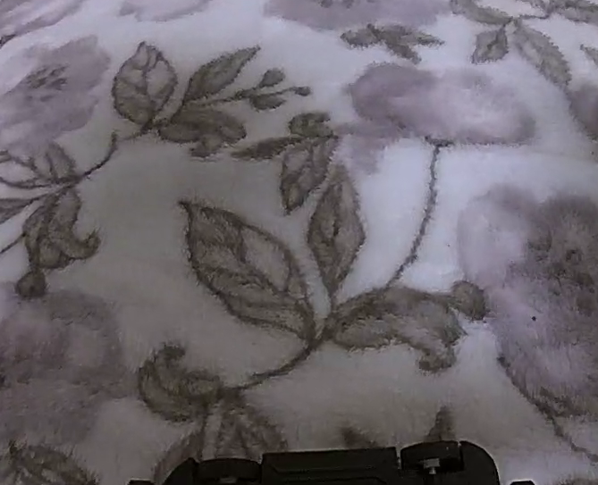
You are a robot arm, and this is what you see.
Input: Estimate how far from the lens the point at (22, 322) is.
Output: In this image, the depth of the point at (22, 322) is roughly 5.9 inches.
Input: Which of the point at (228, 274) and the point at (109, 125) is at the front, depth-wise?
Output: Checking the point at (228, 274) against the point at (109, 125), the one with less depth is the point at (228, 274).
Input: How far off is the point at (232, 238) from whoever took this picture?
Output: In this image, the depth of the point at (232, 238) is roughly 6.4 inches.
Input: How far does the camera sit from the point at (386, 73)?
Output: The estimated depth of the point at (386, 73) from the camera is 7.8 inches.
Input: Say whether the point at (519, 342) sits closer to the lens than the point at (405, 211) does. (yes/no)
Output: yes
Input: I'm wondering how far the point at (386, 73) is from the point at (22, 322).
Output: The real-world distance between the point at (22, 322) and the point at (386, 73) is approximately 6.0 inches.
